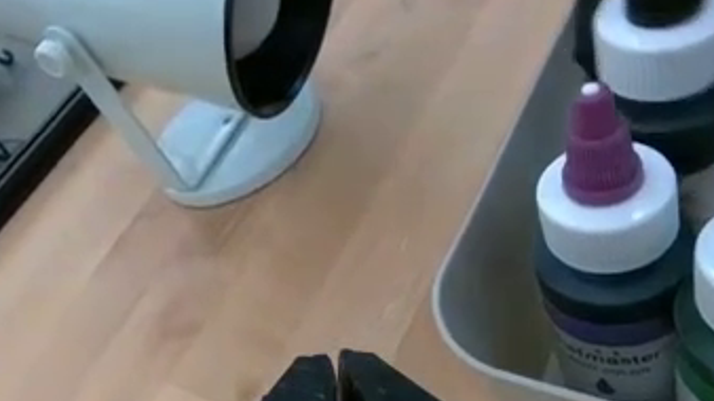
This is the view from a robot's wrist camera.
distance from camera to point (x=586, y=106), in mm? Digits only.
136
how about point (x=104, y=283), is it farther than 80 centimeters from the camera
Nope
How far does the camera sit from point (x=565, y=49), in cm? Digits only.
23.1
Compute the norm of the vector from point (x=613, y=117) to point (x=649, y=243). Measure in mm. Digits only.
28
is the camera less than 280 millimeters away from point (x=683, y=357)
Yep
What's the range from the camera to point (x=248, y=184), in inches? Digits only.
13.9
